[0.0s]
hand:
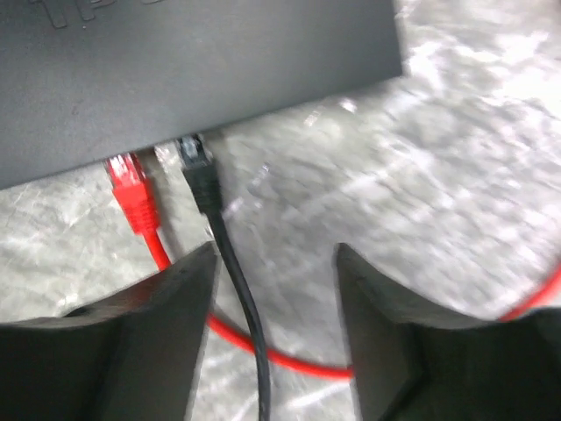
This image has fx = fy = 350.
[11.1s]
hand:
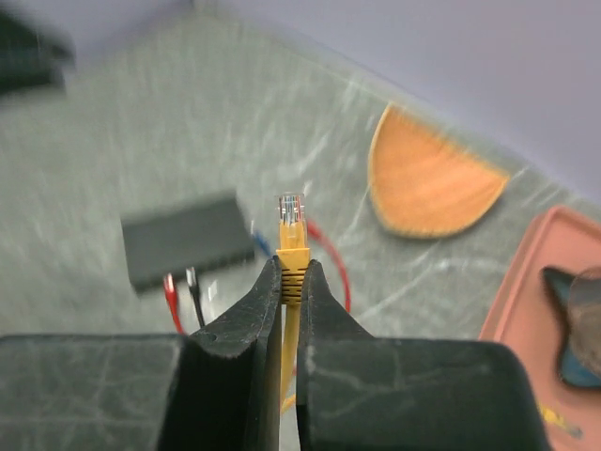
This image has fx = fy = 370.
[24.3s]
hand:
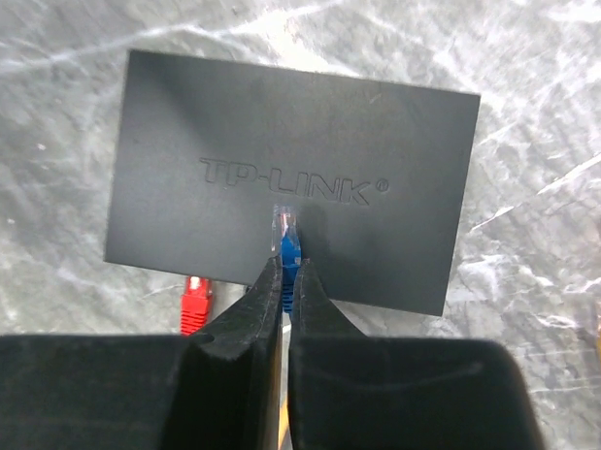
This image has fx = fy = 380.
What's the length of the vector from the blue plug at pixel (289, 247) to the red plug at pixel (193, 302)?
0.071 m
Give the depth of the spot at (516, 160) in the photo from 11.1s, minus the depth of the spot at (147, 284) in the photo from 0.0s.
0.563 m
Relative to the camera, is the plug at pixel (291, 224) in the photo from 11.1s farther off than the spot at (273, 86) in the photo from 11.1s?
no
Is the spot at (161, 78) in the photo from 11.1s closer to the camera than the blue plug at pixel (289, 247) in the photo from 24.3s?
no
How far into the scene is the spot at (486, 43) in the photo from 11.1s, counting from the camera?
0.572 m
